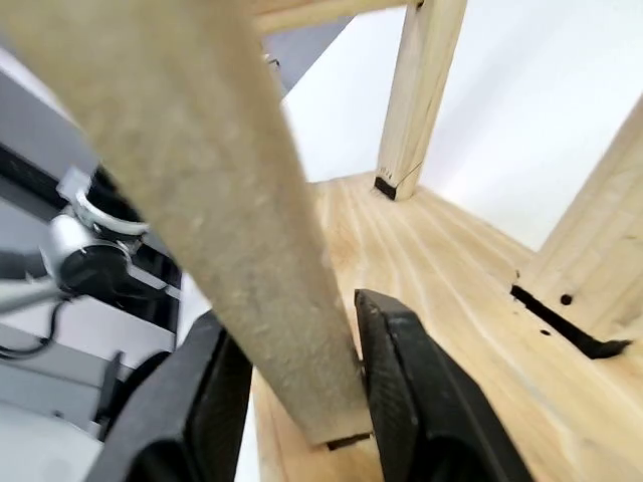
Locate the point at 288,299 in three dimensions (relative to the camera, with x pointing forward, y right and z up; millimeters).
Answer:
(62, -5, -6)

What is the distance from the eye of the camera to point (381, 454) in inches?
2.73

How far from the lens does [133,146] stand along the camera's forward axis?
4.5cm

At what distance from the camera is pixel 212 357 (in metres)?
0.063

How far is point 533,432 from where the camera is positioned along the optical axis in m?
0.091

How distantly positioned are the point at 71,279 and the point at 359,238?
11.31 inches

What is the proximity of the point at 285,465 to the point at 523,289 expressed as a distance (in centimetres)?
12.0

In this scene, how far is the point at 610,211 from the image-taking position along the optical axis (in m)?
0.104

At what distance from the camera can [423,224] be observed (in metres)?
0.205

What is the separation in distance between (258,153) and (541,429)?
11.0cm

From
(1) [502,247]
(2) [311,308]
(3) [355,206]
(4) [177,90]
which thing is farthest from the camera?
(3) [355,206]

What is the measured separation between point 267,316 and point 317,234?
0.020m

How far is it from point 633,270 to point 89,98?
0.150m

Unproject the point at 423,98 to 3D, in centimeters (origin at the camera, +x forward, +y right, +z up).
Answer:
(19.8, 7.0, 11.0)

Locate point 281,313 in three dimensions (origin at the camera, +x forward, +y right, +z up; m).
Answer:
(0.063, -0.007, -0.009)

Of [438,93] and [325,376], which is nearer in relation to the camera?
[325,376]

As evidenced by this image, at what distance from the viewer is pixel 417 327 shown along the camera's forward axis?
7.0cm

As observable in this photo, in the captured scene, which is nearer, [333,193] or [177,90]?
[177,90]

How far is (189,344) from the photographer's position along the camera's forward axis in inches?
2.69

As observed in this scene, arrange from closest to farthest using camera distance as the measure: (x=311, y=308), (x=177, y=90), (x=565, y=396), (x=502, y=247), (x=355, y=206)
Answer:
(x=177, y=90)
(x=311, y=308)
(x=565, y=396)
(x=502, y=247)
(x=355, y=206)

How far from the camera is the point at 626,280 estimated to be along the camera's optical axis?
0.102 metres
